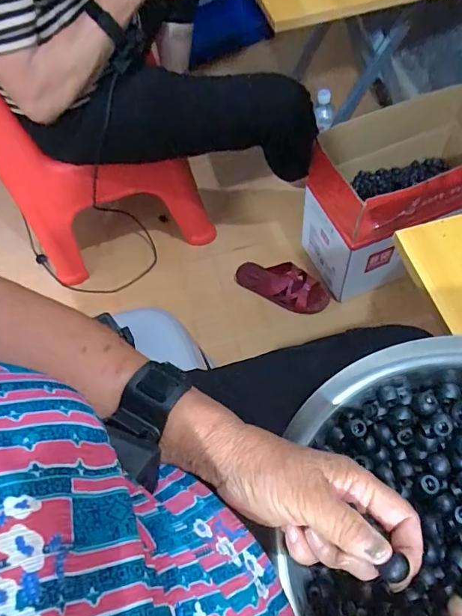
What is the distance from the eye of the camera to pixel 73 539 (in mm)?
164

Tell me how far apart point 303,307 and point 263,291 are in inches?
3.92

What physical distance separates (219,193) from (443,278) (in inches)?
33.90

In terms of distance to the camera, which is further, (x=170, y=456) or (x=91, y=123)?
(x=91, y=123)

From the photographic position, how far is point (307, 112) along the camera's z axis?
787 millimetres

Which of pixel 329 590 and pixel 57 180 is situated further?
pixel 57 180

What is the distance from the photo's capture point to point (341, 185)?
80.9cm

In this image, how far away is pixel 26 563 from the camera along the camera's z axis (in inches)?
5.51

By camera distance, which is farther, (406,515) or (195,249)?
(195,249)

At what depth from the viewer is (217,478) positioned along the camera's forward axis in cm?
27.1

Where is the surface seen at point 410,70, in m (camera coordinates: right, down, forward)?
(0.559, -0.724, 1.338)

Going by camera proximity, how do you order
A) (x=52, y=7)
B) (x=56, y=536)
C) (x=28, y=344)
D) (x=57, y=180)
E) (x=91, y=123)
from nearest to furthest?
(x=56, y=536)
(x=28, y=344)
(x=52, y=7)
(x=91, y=123)
(x=57, y=180)

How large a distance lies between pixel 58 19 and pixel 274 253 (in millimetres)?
643

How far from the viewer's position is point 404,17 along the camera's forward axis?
899mm

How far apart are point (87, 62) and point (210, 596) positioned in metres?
0.712

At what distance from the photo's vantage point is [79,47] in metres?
0.669

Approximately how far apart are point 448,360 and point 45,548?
0.276 m

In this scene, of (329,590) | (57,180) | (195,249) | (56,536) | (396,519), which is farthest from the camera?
(195,249)

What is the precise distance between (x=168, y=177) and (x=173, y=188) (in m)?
0.036

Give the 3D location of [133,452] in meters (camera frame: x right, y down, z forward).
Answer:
(-0.059, 0.089, 0.250)

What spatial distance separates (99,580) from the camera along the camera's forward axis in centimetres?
16.2

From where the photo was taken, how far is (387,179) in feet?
3.122

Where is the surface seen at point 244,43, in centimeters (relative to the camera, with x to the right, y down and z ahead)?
(5.4, -91.6, 156.2)
